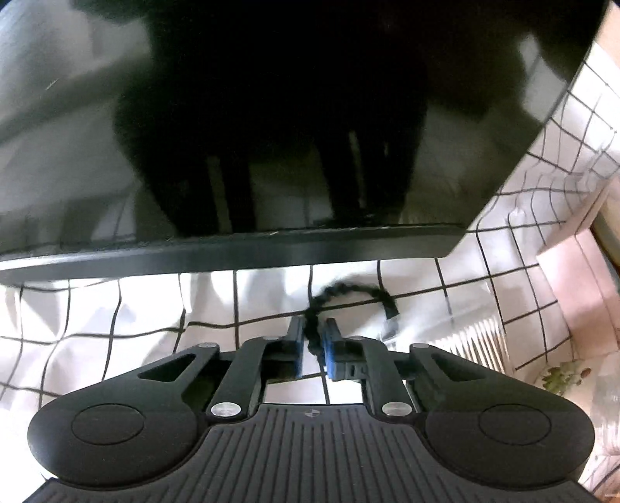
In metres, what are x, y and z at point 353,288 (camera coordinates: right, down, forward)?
(0.024, 0.017, 0.169)

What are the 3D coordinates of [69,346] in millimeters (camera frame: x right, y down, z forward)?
(-134, 48, 115)

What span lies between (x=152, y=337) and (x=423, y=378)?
124mm

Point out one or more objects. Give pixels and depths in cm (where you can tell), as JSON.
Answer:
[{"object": "black braided hair tie", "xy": [340, 291]}, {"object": "white grid-patterned cloth", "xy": [116, 333], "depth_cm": 12.4}, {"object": "pink box", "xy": [574, 286]}, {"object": "large black monitor", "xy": [271, 136]}]

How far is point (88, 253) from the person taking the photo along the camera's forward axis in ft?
0.21

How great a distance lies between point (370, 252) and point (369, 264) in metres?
0.09

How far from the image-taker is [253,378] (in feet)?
0.24

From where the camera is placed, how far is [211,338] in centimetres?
14.2

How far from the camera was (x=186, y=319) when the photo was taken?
0.455ft

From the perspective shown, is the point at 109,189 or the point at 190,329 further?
the point at 190,329

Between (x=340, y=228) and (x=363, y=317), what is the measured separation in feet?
0.34

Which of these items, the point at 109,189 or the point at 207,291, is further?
the point at 207,291

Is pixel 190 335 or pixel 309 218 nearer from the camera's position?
pixel 309 218

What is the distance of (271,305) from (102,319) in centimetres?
9.8

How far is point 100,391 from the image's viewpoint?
0.183 feet

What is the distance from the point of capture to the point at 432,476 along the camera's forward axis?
3.9 cm

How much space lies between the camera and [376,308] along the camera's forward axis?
0.17 metres

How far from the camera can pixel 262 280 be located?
15.8cm
